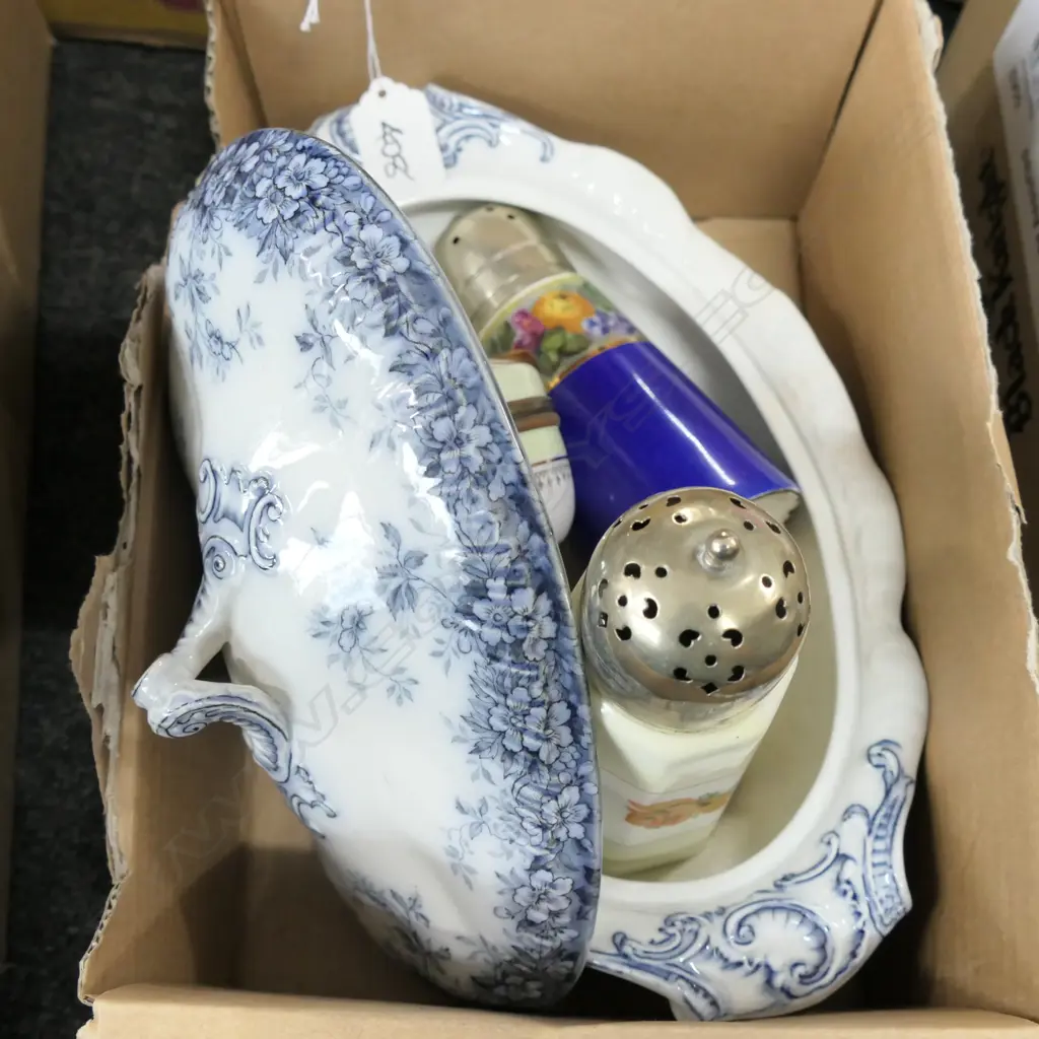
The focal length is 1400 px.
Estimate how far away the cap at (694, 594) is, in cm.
33.7
